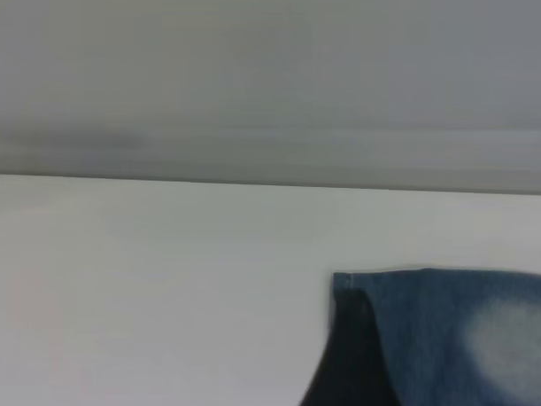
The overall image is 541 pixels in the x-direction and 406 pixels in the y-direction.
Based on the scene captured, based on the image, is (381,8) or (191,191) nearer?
(381,8)

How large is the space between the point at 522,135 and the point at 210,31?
13.45 inches

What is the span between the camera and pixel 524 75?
504 mm

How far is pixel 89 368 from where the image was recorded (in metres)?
0.47

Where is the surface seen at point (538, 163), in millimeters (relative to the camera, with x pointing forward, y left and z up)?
(608, -301, 44)

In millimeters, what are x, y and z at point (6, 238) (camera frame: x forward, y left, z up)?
(528, 252, -34)

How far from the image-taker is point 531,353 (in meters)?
0.48

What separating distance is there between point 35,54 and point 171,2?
143 mm

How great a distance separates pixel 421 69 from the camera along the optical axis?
50.1 centimetres

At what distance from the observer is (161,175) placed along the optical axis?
2.092 feet

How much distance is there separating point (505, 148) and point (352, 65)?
0.699 ft

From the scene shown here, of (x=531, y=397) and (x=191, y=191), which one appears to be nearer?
(x=531, y=397)

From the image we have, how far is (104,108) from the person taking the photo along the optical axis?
1.819 ft

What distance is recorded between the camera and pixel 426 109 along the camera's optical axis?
0.54m

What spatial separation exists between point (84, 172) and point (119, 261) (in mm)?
160

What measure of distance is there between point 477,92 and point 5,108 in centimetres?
46.7

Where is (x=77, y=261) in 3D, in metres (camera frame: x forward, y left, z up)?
(0.519, 0.182, -0.055)

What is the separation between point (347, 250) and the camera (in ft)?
1.77

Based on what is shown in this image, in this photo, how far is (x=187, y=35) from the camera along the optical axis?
0.48 metres

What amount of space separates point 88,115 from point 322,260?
281mm
